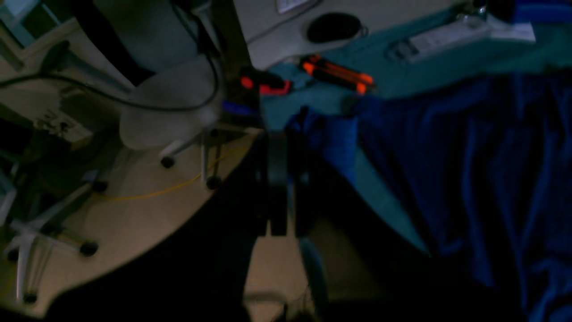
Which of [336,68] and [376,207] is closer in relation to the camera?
[376,207]

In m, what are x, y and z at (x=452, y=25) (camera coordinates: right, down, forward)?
(0.307, -0.253, 0.451)

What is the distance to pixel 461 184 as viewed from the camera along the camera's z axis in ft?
0.93

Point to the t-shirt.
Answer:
(331, 134)

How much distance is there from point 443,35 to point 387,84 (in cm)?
15.7

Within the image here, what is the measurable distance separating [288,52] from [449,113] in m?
0.34

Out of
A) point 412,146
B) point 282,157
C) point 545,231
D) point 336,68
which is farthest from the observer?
point 336,68

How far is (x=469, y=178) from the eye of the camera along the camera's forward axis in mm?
284

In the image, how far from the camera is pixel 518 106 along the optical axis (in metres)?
0.32

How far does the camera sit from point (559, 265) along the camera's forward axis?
21.6cm

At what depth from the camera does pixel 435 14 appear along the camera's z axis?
0.48 m

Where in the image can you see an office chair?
[166, 129]

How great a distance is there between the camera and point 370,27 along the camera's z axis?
0.52m

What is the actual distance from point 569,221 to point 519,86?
19.9 cm

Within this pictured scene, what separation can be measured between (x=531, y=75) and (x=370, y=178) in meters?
0.28

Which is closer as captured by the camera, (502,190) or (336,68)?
(502,190)

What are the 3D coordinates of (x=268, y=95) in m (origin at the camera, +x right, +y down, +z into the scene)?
(-0.035, -0.126, 0.468)

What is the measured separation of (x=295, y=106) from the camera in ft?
1.42

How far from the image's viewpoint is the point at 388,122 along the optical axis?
356 mm
